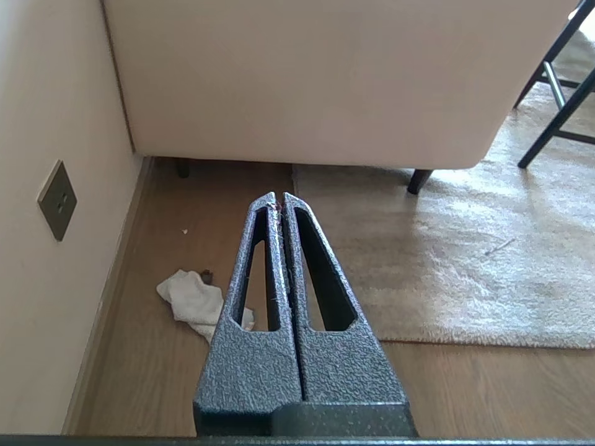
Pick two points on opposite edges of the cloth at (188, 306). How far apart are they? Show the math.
Physical span ~ 9.3 cm
Opposite edges: (179, 320), (204, 284)
Span in pixels = sqrt((204 - 179)**2 + (320 - 284)**2) = 44 px
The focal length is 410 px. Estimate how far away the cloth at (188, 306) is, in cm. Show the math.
Distance = focal length * physical span / span in pixels = 410 * 9.3 / 44 = 86.7 cm
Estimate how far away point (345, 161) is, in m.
0.97
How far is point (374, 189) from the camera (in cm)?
112.4
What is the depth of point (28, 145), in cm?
48.1
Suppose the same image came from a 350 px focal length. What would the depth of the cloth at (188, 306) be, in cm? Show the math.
Distance = focal length * physical span / span in pixels = 350 * 9.3 / 44 = 74.0 cm
